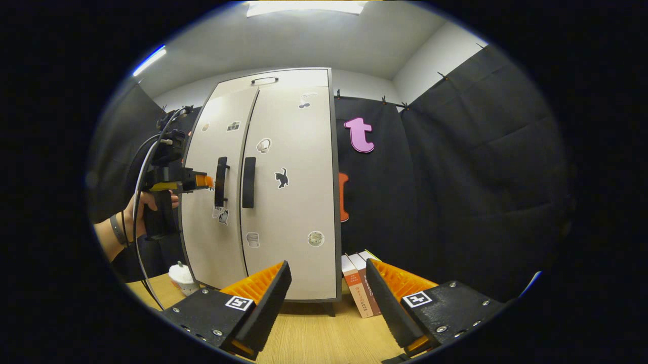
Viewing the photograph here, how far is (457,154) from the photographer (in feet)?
2.175

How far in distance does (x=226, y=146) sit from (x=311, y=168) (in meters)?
0.291

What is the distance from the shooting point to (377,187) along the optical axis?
94.2cm

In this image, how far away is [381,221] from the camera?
90.7 centimetres

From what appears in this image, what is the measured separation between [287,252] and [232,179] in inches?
11.48

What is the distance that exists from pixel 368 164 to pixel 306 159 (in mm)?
592

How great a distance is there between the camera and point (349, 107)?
1.040 metres

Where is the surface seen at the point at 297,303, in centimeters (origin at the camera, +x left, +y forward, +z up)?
(11.2, 49.1, -54.4)

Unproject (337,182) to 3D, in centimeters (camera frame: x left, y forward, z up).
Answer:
(-3.8, 46.9, 1.2)

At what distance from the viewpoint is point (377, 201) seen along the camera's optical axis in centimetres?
92.6

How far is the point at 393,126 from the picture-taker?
3.404 ft

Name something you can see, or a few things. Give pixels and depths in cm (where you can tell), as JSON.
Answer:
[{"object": "white cup", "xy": [180, 277]}, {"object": "shoe cabinet", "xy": [283, 177], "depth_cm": 45.2}, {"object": "wooden floor", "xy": [324, 343]}, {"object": "trailing cable", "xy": [139, 182]}]

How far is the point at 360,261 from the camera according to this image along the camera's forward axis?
1.593 ft

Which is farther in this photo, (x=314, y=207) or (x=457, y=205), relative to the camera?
(x=457, y=205)

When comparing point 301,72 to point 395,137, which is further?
point 395,137

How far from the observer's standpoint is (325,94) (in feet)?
1.683

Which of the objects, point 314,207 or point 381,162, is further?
point 381,162

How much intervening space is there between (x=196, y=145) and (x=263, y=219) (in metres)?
0.401
